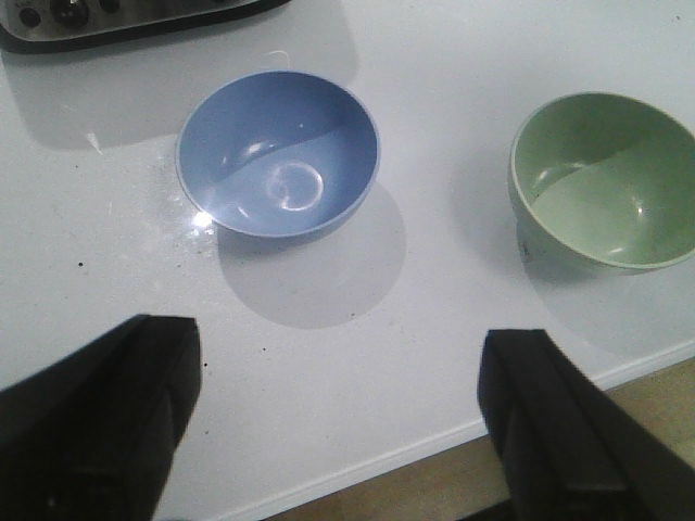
- Where along the depth axis is the surface at <5, 118>, counting from the camera?
- about 42.9 centimetres
- Estimate the distance that separates the surface at <5, 118> and the surface at <287, 445>.
- about 34.0 centimetres
- Is the surface at <632, 479> at a shallower depth than the surface at <156, 211>? Answer yes or no.
- yes
- distance from camera to the surface at <287, 445>?
- about 32.5 centimetres
